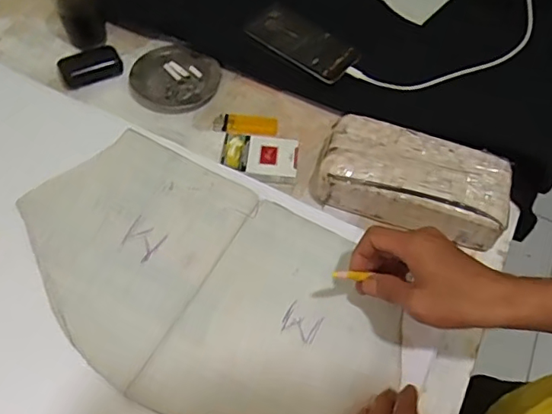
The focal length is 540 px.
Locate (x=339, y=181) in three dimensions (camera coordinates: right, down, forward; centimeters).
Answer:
(7.1, -2.8, 59.2)

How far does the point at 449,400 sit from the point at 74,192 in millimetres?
445

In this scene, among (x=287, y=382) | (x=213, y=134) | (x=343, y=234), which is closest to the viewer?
(x=287, y=382)

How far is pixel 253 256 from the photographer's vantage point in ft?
1.836

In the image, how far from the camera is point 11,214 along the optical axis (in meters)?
0.589

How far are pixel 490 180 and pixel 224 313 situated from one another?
32.4 centimetres

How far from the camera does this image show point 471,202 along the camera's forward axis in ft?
1.891

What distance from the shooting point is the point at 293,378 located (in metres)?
0.509

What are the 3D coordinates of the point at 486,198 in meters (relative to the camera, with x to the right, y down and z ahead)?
(0.233, -0.009, 0.578)

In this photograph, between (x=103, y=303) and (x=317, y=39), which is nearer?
(x=103, y=303)

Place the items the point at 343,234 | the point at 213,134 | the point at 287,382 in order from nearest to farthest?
the point at 287,382
the point at 343,234
the point at 213,134

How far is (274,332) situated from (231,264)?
0.267 ft

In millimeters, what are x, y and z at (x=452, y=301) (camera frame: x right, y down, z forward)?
(144, 77, 435)

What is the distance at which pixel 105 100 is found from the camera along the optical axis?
0.705 meters

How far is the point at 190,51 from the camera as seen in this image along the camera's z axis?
2.426 feet

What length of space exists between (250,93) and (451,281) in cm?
40.4

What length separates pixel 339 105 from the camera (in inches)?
27.99

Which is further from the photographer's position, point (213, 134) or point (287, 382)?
point (213, 134)

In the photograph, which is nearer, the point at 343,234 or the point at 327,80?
the point at 343,234

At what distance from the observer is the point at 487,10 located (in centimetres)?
74.5

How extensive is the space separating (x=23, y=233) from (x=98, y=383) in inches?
7.00

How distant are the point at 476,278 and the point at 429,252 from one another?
0.043 metres

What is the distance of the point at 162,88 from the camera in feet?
2.353
